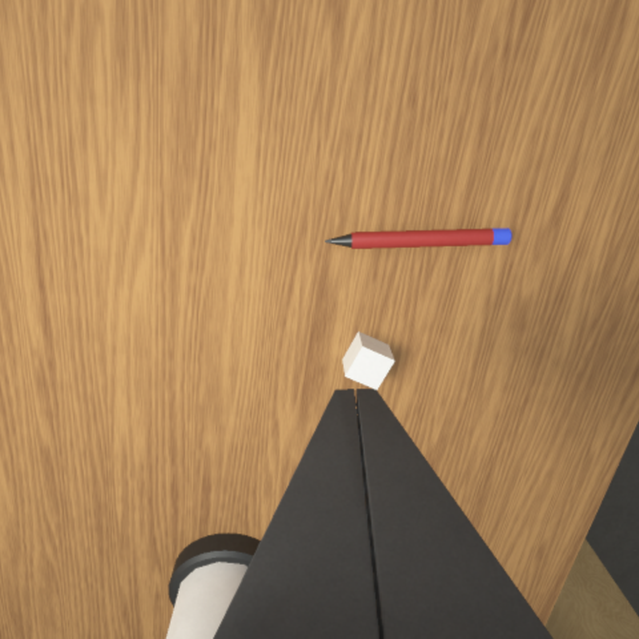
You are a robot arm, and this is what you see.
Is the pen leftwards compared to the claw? no
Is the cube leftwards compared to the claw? no
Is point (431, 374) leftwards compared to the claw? no
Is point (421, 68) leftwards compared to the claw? no
